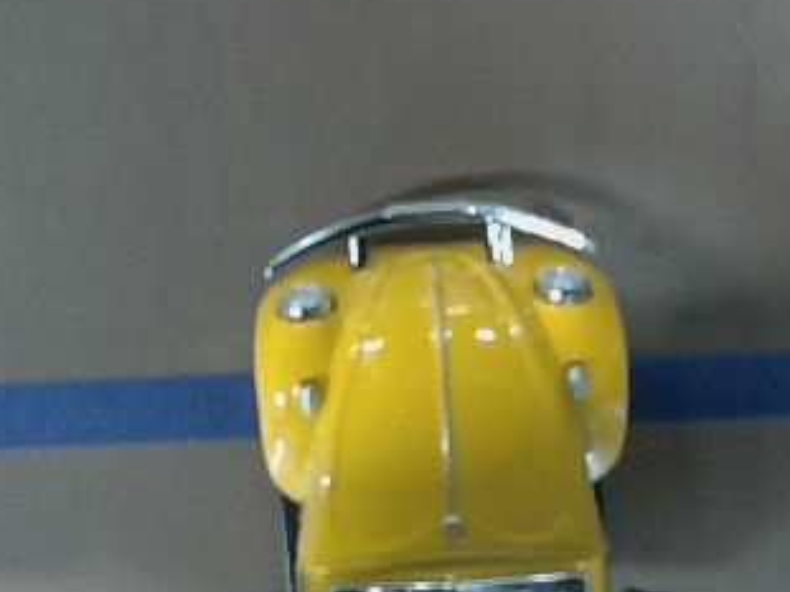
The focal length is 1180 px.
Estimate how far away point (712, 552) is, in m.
0.177
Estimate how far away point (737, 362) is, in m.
0.170
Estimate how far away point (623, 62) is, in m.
0.161
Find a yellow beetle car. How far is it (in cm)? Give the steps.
Position in the image: (438, 336)
Opposite edges: (298, 527), (600, 527)
Size in pixels = 600 − 298 = 302 px
Real size ≈ 3.4 cm
Distance from the camera = focal length × real size ÷ size in pixels = 1180 × 3.4 ÷ 302 = 13.3 cm
